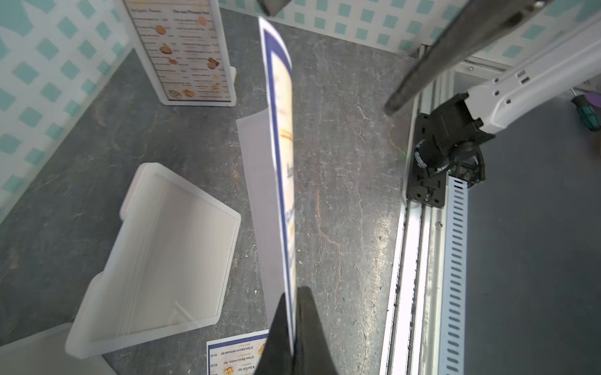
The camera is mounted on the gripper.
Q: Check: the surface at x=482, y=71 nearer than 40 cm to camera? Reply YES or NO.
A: NO.
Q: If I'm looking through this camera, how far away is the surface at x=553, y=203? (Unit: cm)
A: ~48.0 cm.
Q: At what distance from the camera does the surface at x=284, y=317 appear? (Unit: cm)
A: ~7.9 cm.
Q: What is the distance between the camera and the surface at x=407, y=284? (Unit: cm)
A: ~41.7 cm.
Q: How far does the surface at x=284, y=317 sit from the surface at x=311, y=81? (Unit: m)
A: ~0.548 m.
